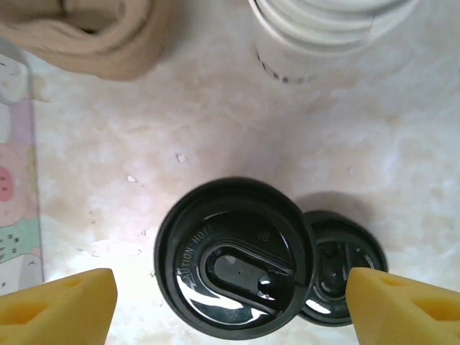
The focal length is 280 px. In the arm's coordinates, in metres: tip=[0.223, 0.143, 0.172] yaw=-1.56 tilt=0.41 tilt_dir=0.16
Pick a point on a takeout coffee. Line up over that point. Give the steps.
Takeout coffee: pixel (233, 255)
Spot straight below the gripper: (237, 242)
Offset right in the picture ≈ -0.002 m
Offset up in the picture ≈ -0.007 m
Picture right, in the arm's axes = (cos(yaw), sin(yaw)) = (cos(-1.56), sin(-1.56)) = (0.011, -1.000)
Picture up, in the arm's axes = (-sin(yaw), cos(yaw)) = (1.000, 0.011)
Move = offset right × picture right + offset up × picture up = -0.002 × (0.011, -1.000) + (-0.007) × (1.000, 0.011) = (-0.007, 0.002) m
Target = tip + move = (0.223, 0.143) + (-0.007, 0.002) = (0.216, 0.145) m
Length of the move = √((-0.007)² + 0.002²) = 0.007 m
Lined up before the move (within 0.02 m)? 0.007 < 0.02, so yes
